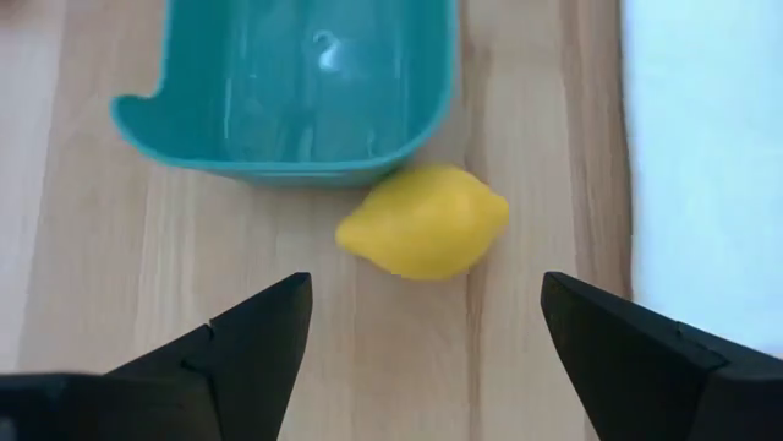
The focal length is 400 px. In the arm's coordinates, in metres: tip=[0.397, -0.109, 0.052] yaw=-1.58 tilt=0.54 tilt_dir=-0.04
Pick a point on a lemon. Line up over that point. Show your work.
Lemon: pixel (428, 221)
Where the gripper would land: (417, 296)
Error right in the image ≈ 0.002 m
Error up in the image ≈ 0.024 m
Image right, in the arm's axes = (cos(yaw), sin(yaw)) = (cos(-1.58), sin(-1.58)) = (-0.009, -1.000)
Image up, in the arm's axes = (-sin(yaw), cos(yaw)) = (1.000, -0.009)
Move = error right · image right + error up · image up = 0.002 · (-0.009, -1.000) + 0.024 · (1.000, -0.009) = (0.024, -0.002) m
Target = tip + move = (0.397, -0.109) + (0.024, -0.002) = (0.421, -0.111) m
Length of the move = √(0.024² + (-0.002)²) = 0.024 m
Lined up before moving (within 0.02 m)? 0.024 ≥ 0.02, so no
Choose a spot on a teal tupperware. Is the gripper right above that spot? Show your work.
Teal tupperware: pixel (300, 99)
Where the gripper would land: (417, 296)
Error right in the image ≈ -0.051 m
Error up in the image ≈ 0.086 m
Image right, in the arm's axes = (cos(yaw), sin(yaw)) = (cos(-1.58), sin(-1.58)) = (-0.009, -1.000)
Image up, in the arm's axes = (-sin(yaw), cos(yaw)) = (1.000, -0.009)
Move = error right · image right + error up · image up = -0.051 · (-0.009, -1.000) + 0.086 · (1.000, -0.009) = (0.086, 0.050) m
Target = tip + move = (0.397, -0.109) + (0.086, 0.050) = (0.483, -0.059) m
Length of the move = √(0.086² + 0.050²) = 0.099 m
Lined up (within 0.02 m)? 0.099 ≥ 0.02, so no
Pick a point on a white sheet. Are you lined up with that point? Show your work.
White sheet: pixel (702, 44)
Where the gripper would land: (417, 296)
Error right in the image ≈ 0.124 m
Error up in the image ≈ 0.105 m
Image right, in the arm's axes = (cos(yaw), sin(yaw)) = (cos(-1.58), sin(-1.58)) = (-0.009, -1.000)
Image up, in the arm's axes = (-sin(yaw), cos(yaw)) = (1.000, -0.009)
Move = error right · image right + error up · image up = 0.124 · (-0.009, -1.000) + 0.105 · (1.000, -0.009) = (0.104, -0.125) m
Target = tip + move = (0.397, -0.109) + (0.104, -0.125) = (0.501, -0.234) m
Length of the move = √(0.104² + (-0.125)²) = 0.163 m
Lined up (within 0.02 m)? 0.163 ≥ 0.02, so no
